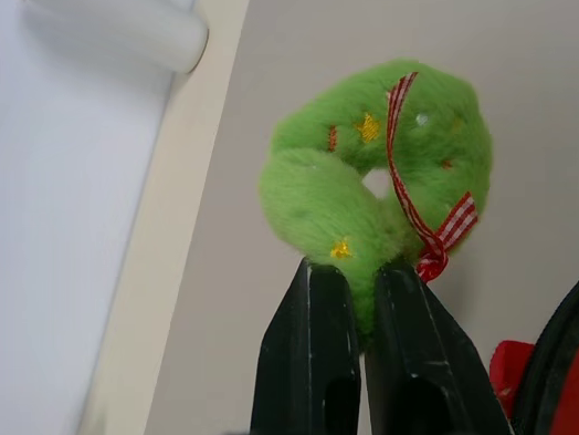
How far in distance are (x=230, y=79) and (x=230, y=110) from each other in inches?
1.92

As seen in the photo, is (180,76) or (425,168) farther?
(180,76)

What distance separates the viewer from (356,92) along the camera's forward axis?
0.317 ft

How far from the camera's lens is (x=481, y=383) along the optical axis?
0.061m

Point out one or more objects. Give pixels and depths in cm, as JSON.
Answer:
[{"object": "green pom-pom charm", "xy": [336, 189], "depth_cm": 8.6}]

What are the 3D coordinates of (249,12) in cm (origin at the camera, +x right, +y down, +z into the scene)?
(-4.5, -22.8, 48.9)

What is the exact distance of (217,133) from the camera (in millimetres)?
466

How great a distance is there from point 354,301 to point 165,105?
2.196 ft

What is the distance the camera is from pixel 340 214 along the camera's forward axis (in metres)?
0.083

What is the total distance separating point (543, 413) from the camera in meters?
0.119

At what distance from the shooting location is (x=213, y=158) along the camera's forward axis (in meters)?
0.455

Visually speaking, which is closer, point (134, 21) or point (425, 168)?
point (425, 168)

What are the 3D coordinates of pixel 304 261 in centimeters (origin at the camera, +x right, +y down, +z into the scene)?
(0.3, 0.8, 8.2)

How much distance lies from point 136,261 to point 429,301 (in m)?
0.564

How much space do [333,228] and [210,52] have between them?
0.549 metres

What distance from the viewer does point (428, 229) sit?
95 mm

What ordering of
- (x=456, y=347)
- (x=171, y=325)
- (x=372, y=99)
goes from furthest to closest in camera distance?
(x=171, y=325) > (x=372, y=99) > (x=456, y=347)

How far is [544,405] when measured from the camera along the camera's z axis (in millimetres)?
119
